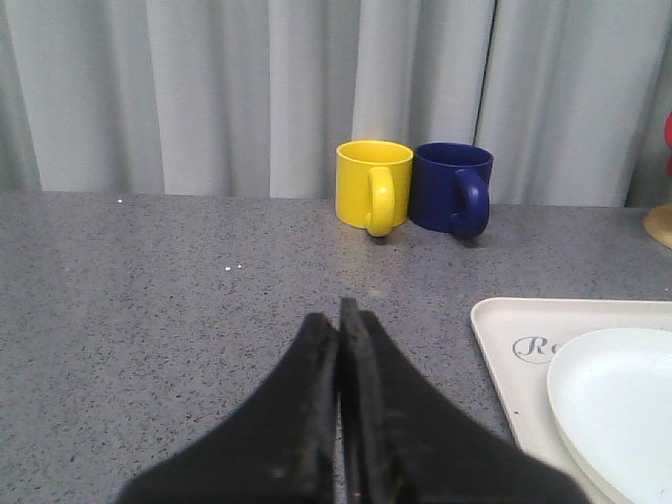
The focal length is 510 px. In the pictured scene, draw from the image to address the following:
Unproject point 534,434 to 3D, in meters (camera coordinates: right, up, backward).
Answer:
(0.125, -0.130, -0.328)

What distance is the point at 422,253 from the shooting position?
0.545 m

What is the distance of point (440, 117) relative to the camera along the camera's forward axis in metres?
0.622

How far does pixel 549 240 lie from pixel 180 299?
0.398 metres

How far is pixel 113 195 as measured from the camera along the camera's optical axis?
0.669 meters

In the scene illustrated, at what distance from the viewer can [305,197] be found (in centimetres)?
67.5

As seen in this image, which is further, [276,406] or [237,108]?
[237,108]

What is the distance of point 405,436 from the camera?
68mm

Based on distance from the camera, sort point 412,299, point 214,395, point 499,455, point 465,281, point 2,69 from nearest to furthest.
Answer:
point 499,455, point 214,395, point 412,299, point 465,281, point 2,69

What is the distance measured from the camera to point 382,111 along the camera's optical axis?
2.030 ft

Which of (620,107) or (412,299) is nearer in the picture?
(412,299)

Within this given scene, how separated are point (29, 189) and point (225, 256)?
1.207 ft

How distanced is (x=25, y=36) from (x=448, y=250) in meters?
0.535

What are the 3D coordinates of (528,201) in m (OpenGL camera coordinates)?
(0.252, 0.036, -0.679)

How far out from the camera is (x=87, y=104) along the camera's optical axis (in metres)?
0.635

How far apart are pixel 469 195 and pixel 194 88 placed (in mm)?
345

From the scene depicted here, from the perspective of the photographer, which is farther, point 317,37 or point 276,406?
point 317,37

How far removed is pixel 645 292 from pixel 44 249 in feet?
1.941

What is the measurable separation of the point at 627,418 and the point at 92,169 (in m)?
0.637

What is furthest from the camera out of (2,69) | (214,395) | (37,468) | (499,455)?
(2,69)

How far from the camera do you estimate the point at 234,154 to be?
26.44 inches

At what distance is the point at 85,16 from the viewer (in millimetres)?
596

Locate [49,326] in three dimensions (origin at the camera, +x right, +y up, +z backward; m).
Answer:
(-0.232, -0.079, -0.419)
